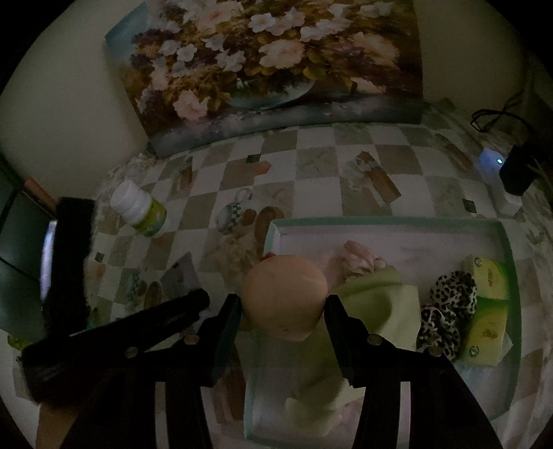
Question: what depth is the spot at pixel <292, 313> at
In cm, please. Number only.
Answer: 11.0

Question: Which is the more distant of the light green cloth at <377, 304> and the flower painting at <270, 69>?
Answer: flower painting

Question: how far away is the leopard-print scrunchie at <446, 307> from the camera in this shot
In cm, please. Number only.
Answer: 13.9

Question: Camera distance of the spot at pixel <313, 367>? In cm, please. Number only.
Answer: 14.5

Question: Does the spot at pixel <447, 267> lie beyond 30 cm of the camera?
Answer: No.

